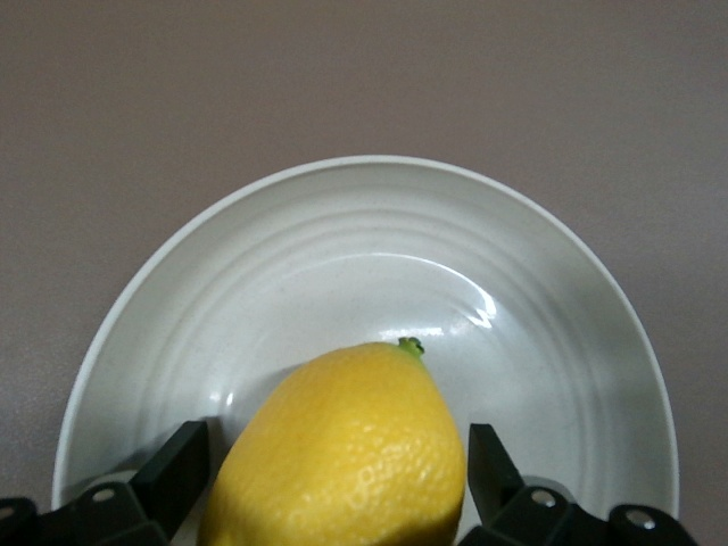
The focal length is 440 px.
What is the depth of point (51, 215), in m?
0.15
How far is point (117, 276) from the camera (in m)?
0.15
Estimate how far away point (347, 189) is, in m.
0.16
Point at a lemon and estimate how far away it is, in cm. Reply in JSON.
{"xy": [341, 449], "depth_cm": 10.2}
